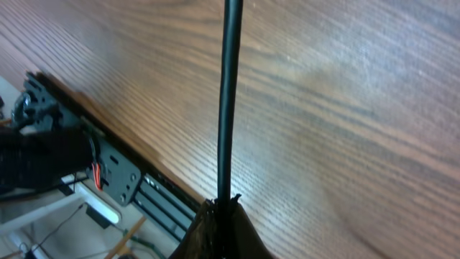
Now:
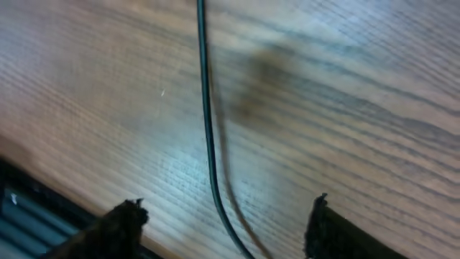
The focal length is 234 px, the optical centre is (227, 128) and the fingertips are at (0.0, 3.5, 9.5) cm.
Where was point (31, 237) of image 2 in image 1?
[163, 213]
